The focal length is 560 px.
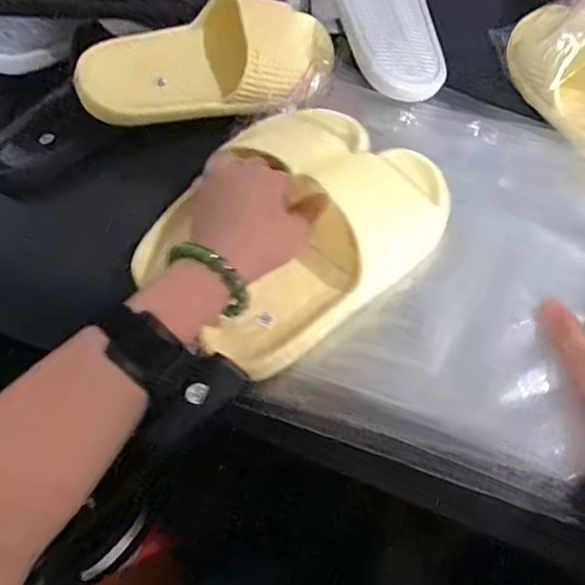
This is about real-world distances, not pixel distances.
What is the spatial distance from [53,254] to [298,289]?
309 mm

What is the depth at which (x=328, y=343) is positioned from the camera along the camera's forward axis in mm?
437

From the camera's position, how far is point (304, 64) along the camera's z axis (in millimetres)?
554

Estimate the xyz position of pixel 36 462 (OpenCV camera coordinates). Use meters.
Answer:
(-0.143, 0.096, 0.346)

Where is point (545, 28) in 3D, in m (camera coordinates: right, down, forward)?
(0.255, -0.265, 0.526)

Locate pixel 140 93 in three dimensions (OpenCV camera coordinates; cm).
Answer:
(-13.5, -18.3, 52.9)

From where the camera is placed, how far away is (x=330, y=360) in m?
0.437

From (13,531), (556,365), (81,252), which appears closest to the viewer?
(13,531)

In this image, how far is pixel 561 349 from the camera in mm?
395

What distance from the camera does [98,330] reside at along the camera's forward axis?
0.371 metres

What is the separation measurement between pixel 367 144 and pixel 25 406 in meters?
0.353

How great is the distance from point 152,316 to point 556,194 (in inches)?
14.06

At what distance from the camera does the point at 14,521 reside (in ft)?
1.106

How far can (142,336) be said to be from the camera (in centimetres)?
37.3

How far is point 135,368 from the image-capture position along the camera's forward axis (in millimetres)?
374

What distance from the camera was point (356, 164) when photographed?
468 millimetres

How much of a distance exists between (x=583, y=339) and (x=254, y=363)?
241 mm

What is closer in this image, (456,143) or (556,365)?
(556,365)

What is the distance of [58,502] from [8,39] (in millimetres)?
454

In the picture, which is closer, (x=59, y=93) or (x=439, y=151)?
(x=439, y=151)

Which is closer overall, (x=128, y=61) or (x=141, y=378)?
(x=141, y=378)

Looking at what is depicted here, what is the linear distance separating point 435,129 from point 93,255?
389 millimetres

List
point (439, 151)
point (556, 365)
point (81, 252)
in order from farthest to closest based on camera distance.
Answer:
point (81, 252)
point (439, 151)
point (556, 365)
